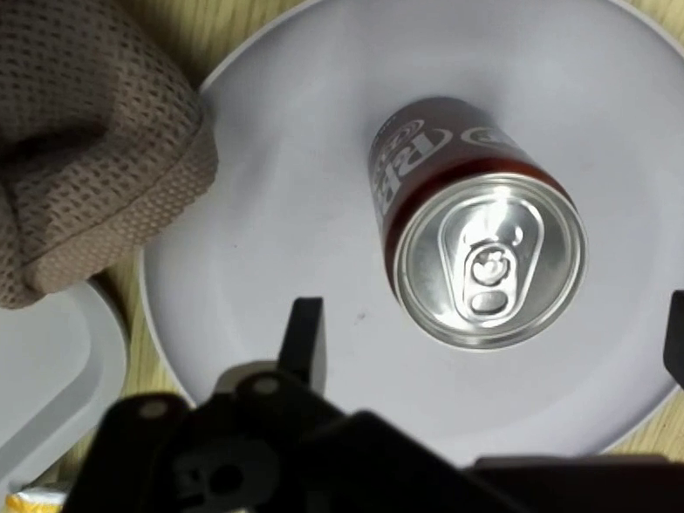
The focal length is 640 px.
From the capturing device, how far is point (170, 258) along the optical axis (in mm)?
278

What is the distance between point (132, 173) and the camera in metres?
0.219

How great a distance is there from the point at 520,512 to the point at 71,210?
18.9 cm

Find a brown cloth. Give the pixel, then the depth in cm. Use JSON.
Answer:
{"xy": [23, 125], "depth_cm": 21.9}

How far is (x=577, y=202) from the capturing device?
27.5cm

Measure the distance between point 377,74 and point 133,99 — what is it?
9.1 centimetres

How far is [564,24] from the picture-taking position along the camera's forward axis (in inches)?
9.41

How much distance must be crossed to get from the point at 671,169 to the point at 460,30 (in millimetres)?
112

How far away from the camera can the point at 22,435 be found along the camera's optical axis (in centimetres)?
32.2

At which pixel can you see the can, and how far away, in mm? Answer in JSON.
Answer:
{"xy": [480, 238], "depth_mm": 170}

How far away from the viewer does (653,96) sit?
25.1 centimetres

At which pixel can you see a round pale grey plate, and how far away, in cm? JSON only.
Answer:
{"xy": [283, 220], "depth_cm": 27.8}

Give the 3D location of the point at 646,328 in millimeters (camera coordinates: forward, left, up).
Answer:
(303, -149, -35)

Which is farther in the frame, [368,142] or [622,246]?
[622,246]

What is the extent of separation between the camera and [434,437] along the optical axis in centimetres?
33.3

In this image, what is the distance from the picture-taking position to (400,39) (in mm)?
242

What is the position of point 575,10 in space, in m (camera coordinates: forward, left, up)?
(0.236, -0.088, 0.093)

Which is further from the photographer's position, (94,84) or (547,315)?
(94,84)

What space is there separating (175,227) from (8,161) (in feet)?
0.226
